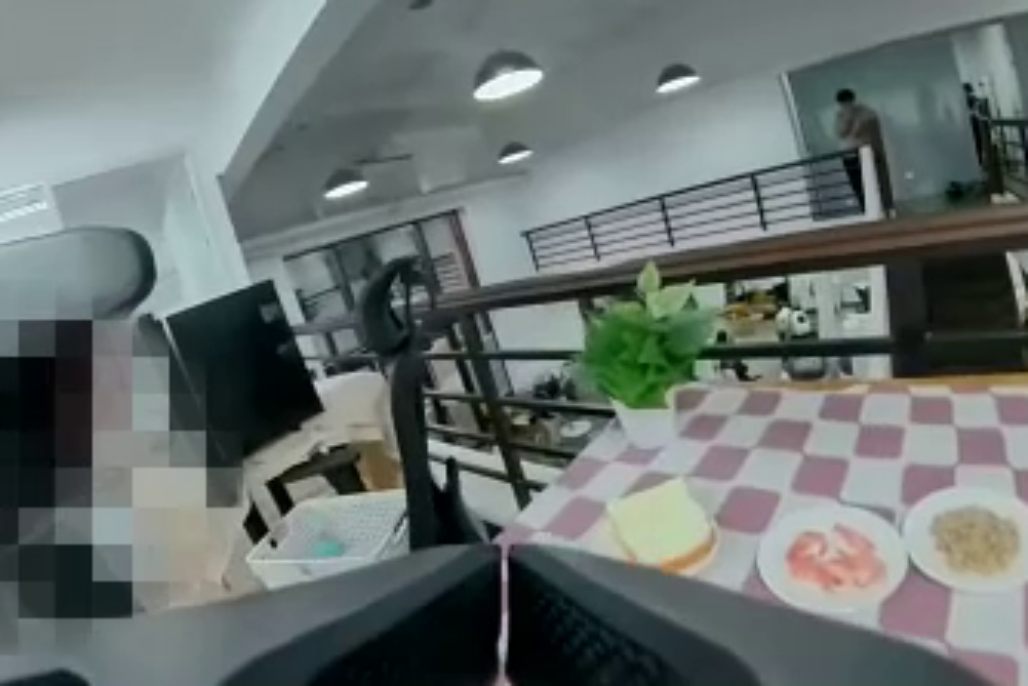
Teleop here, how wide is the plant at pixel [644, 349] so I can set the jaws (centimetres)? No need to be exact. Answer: 19 centimetres
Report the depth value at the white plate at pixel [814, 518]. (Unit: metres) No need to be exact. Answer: 0.45 metres
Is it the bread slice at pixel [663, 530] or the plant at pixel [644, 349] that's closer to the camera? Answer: The bread slice
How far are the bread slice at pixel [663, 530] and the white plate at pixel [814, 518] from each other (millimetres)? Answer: 177 millimetres
